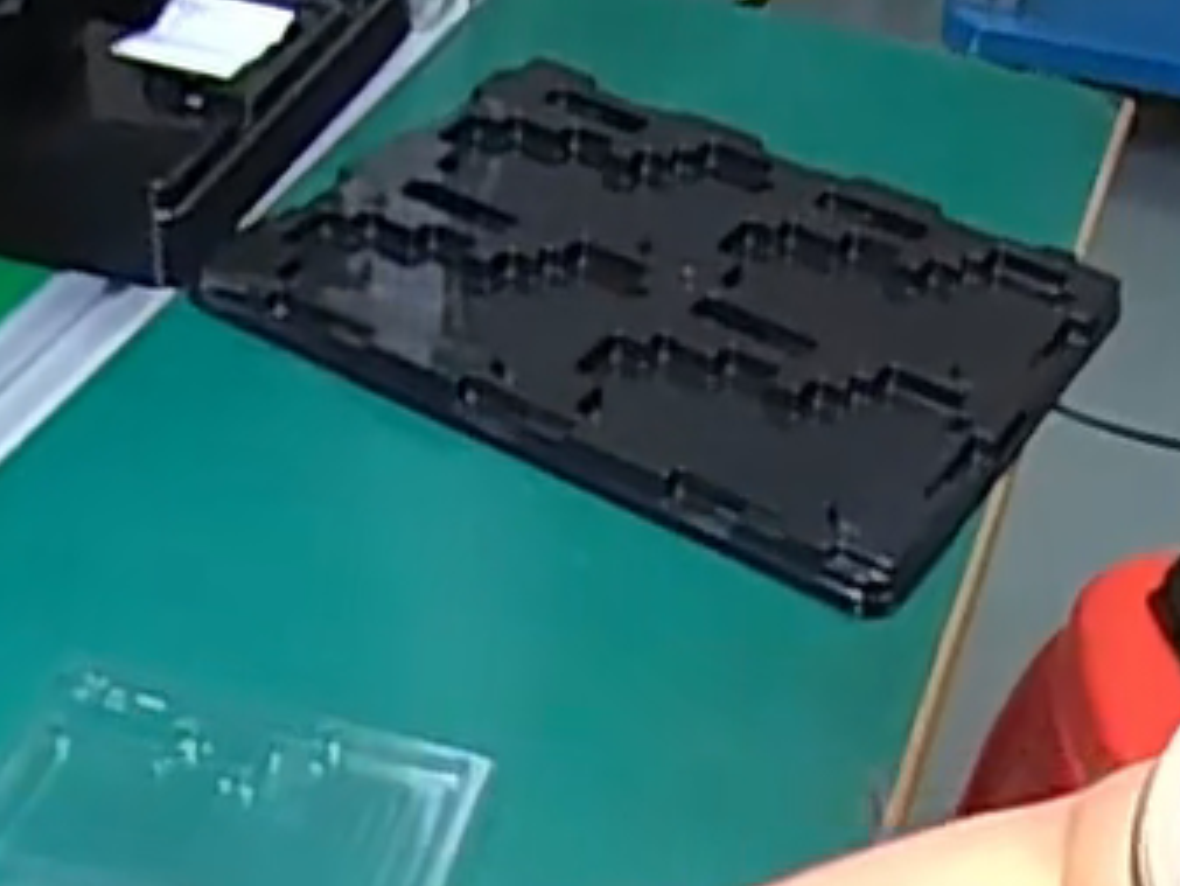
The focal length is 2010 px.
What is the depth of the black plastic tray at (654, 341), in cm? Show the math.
Edges: (356, 166), (1011, 470)
Physical size ≈ 26.8 cm
Apparent size = sqrt((1011 - 356)^2 + (470 - 166)^2) = 722 px
Depth = focal length * physical size / apparent size = 2010 * 26.8 / 722 = 74.6 cm
